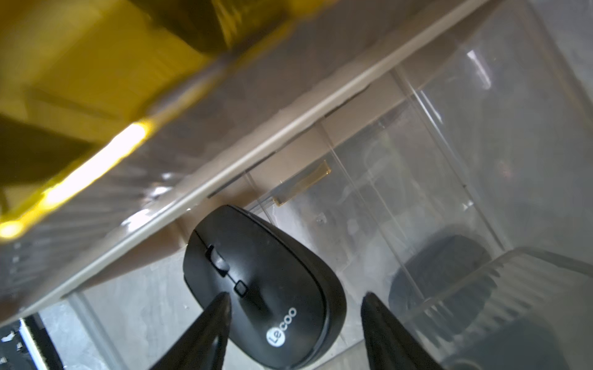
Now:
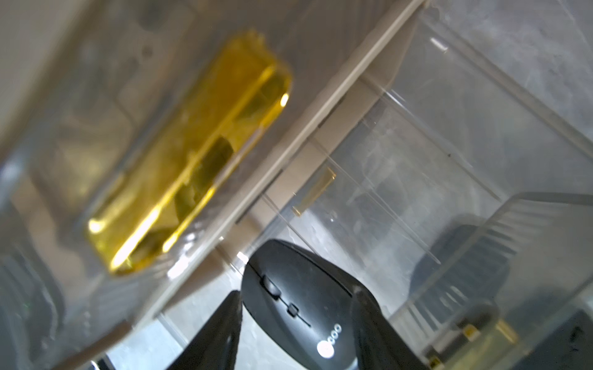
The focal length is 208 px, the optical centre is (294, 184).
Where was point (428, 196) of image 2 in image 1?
[427, 199]
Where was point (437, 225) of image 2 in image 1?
[430, 231]
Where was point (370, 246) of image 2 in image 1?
[357, 241]
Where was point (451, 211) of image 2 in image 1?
[447, 219]
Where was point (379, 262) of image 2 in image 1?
[363, 259]
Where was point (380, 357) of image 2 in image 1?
on the gripper
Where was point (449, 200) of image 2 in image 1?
[447, 207]
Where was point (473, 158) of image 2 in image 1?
[479, 169]
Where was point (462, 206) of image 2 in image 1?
[459, 216]
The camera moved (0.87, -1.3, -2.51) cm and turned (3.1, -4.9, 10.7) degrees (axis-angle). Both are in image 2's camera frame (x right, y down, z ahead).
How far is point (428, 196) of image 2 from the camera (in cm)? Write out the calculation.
Match in image 1: (427, 199)
Lens distortion: small
Without the rotation = (427, 199) rotated by (-3.1, 4.9, -10.7) degrees = (455, 183)
Disparity in x = 455 - 428 = 27 px
Pixels from centre = 455 - 294 = 161 px
Depth = (focal length * move right - pixels from centre * move ahead) / disparity = (208 * 0.87 - 161 * (-2.51)) / 27 = (180.96 - (-404.11)) / 27 = 585.07 / 27 = 21.7 cm
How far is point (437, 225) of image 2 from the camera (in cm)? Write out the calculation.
Match in image 1: (430, 231)
Lens distortion: small
Without the rotation = (430, 231) rotated by (-3.1, 4.9, -10.7) degrees = (467, 216)
Disparity in x = 467 - 437 = 30 px
Pixels from centre = 467 - 294 = 173 px
Depth = (focal length * move right - pixels from centre * move ahead) / disparity = (208 * 0.87 - 173 * (-2.51)) / 30 = (180.96 - (-434.23)) / 30 = 615.19 / 30 = 20.5 cm
